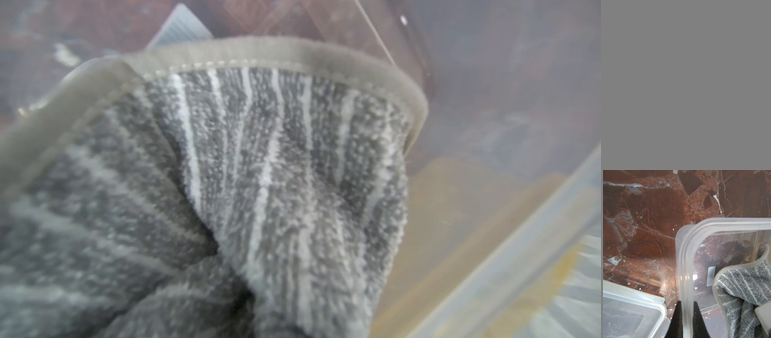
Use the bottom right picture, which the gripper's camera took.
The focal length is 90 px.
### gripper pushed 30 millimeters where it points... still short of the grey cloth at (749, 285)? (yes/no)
yes

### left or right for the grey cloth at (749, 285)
The answer is right.

